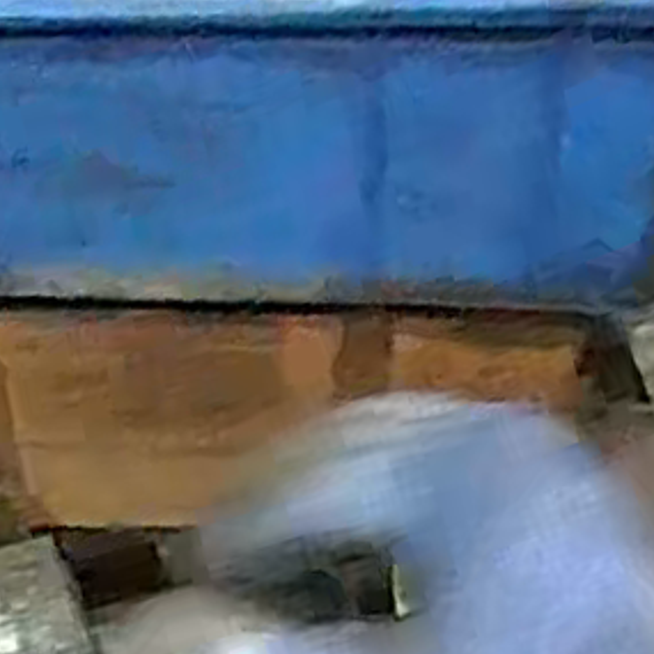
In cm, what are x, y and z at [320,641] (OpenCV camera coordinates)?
(-0.2, 6.8, 30.5)

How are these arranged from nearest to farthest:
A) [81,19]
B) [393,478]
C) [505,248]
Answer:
1. [393,478]
2. [81,19]
3. [505,248]

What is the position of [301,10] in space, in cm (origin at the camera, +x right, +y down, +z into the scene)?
(-0.9, -11.0, 49.6)

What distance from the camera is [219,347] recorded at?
62.2 cm

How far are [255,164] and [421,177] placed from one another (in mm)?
62

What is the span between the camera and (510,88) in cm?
51.2

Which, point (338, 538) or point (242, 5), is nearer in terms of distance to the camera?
point (338, 538)

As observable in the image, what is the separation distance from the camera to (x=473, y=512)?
304 mm

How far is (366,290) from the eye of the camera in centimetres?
57.4

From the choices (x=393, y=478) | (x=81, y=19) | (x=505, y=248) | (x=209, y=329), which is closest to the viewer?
(x=393, y=478)

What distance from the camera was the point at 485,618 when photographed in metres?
0.300

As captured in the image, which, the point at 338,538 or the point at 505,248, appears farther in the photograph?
the point at 505,248

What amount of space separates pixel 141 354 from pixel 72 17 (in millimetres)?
179

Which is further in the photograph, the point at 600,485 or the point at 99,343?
the point at 99,343

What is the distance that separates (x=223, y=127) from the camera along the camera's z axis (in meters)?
0.530

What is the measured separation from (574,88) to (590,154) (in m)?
0.029

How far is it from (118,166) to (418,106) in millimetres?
117

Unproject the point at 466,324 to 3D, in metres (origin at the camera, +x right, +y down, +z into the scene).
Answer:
(0.059, -0.001, 0.611)

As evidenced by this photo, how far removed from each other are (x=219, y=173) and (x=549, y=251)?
0.131m

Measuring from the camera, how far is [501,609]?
30.0cm

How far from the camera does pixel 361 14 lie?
496 mm

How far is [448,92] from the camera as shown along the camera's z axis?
0.516 meters

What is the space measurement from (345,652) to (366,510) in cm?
3.1
